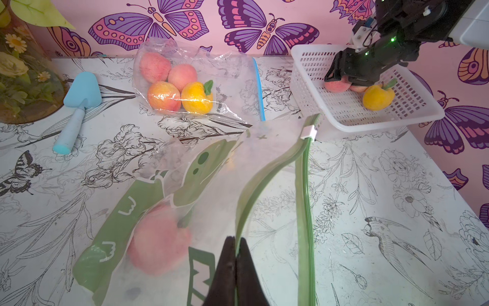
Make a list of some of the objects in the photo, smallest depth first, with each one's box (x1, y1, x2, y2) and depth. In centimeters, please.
pink peach: [147, 81, 181, 112], 35.7 cm
yellow fruit: [181, 82, 214, 114], 36.9 cm
blue toy shovel: [53, 72, 102, 155], 38.0 cm
pink peach: [139, 52, 171, 83], 38.3 cm
pink peach: [168, 64, 197, 92], 39.5 cm
clear ziplock bag: [133, 37, 264, 124], 39.5 cm
white plastic basket: [291, 45, 445, 141], 51.4 cm

